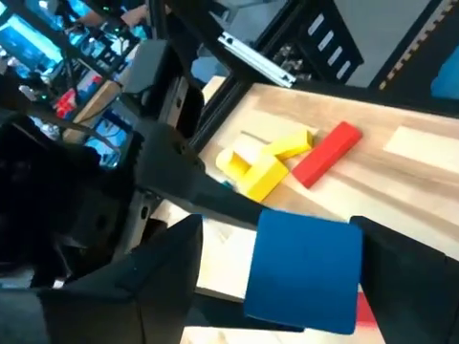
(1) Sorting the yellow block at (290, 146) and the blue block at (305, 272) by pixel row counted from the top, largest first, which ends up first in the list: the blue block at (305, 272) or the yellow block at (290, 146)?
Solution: the blue block
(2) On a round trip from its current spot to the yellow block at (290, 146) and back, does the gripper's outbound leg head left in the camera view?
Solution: no
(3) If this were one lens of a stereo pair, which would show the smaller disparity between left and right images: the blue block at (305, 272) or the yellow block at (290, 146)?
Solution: the yellow block
